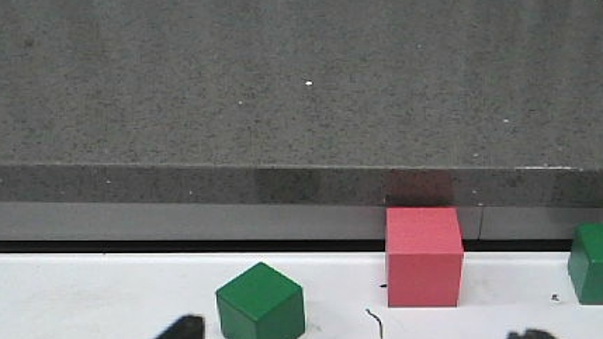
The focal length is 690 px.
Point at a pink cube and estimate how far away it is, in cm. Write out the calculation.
Location: (423, 244)
Opposite edges: (425, 208), (425, 305)
Size in the image = 305 - 208 = 97 px
Real size ≈ 8.1 cm
Distance = focal length × real size / size in the image = 690 × 8.1 / 97 = 57.6 cm
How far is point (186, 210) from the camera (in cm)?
60.6
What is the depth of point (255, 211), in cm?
60.7
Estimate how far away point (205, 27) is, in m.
0.799
